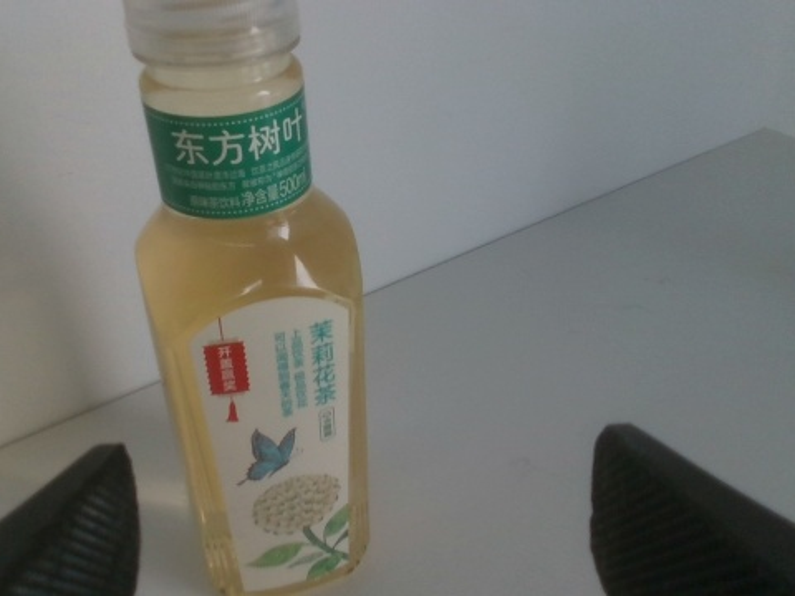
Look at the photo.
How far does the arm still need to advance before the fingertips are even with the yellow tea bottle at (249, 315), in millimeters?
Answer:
85 millimeters
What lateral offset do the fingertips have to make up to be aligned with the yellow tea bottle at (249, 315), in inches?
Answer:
Left by 1.1 inches
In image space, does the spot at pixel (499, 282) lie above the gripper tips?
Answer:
Yes
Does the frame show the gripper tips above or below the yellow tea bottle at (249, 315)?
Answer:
Below
